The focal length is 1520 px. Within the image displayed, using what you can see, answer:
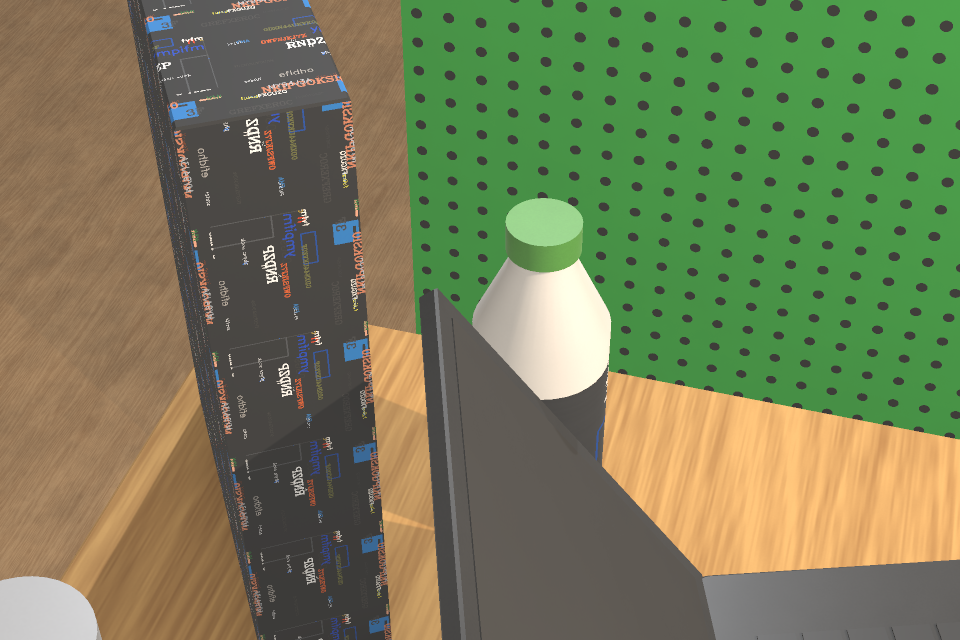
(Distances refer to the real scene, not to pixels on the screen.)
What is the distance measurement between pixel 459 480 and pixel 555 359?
0.439 ft

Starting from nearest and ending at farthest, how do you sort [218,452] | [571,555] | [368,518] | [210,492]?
1. [571,555]
2. [368,518]
3. [218,452]
4. [210,492]

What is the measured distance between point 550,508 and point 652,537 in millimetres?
101

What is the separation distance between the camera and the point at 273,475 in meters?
0.55

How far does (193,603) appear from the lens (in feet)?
2.18

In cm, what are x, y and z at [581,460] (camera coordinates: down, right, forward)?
(5.4, 3.9, 58.9)

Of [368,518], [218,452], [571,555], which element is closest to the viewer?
[571,555]

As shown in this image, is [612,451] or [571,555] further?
[612,451]

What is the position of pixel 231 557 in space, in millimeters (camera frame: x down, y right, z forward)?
(107, -112, 684)

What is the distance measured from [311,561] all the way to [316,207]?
168mm

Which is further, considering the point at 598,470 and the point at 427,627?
the point at 427,627

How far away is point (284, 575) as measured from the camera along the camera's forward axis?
0.58 metres

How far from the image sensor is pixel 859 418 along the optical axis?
1166 mm

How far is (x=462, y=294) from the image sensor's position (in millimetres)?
1199

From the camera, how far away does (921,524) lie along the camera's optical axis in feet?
2.28

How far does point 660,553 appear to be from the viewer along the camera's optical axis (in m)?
0.62

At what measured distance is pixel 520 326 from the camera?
59.9 centimetres

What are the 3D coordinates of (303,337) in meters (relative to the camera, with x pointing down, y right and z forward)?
(0.006, -0.059, 0.508)

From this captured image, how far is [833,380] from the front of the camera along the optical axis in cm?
114.8

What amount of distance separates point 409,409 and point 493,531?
0.905 ft

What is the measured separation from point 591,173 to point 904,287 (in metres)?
0.23

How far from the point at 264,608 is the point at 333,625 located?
3.3cm

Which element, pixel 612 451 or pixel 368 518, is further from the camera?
pixel 612 451
